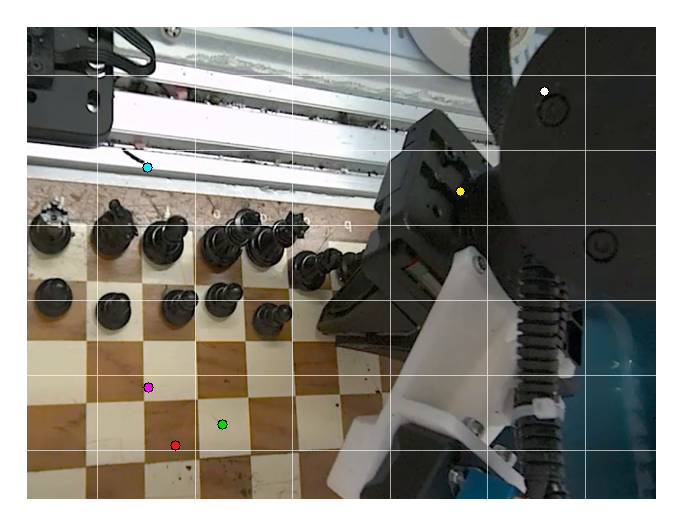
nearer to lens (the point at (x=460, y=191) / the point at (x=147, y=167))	the point at (x=460, y=191)
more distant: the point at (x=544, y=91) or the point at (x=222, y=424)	the point at (x=222, y=424)
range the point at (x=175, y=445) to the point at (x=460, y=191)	156 millimetres
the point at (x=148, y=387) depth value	257 millimetres
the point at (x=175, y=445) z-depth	258 millimetres
